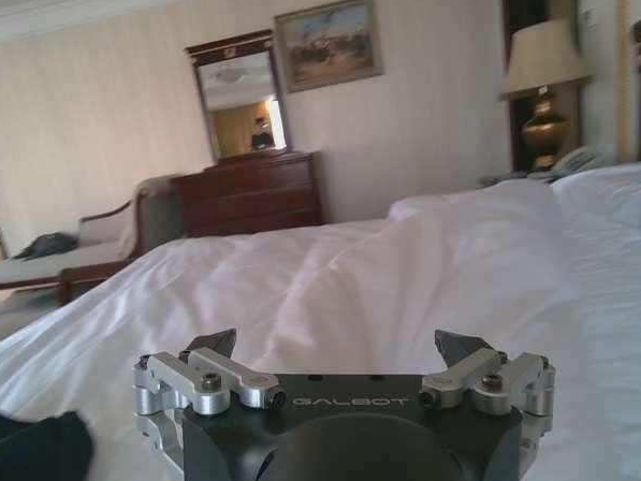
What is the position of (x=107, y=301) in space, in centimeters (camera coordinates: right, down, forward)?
(-59.1, 16.9, 115.6)

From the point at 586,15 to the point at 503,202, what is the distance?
195.5 cm

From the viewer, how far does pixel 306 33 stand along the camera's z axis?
334.6 centimetres

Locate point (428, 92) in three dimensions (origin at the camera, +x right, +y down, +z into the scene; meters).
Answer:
(0.870, -1.187, 3.377)

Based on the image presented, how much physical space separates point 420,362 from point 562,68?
2080 millimetres

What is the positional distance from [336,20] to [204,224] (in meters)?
1.922

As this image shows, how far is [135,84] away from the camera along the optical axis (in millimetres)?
3578

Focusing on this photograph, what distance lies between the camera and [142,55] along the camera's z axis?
11.537 feet

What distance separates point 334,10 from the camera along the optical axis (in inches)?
129.40

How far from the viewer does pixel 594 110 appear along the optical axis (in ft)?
6.889

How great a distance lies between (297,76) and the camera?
3434mm

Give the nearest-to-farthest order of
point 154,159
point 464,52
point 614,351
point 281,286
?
point 614,351 → point 281,286 → point 464,52 → point 154,159

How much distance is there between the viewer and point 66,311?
3.742 ft

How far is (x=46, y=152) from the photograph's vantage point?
3.796 m

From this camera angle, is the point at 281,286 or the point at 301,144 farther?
the point at 301,144

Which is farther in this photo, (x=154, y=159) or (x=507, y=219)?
(x=154, y=159)

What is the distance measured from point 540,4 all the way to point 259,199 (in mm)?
2344

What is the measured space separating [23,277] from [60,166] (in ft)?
3.630

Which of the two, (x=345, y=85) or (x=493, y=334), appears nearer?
(x=493, y=334)

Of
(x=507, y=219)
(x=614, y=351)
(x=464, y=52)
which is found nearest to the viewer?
(x=614, y=351)

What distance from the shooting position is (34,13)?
138.32 inches

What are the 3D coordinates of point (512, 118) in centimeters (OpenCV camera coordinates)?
(148.9, -94.6, 325.8)

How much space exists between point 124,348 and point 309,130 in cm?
294.8
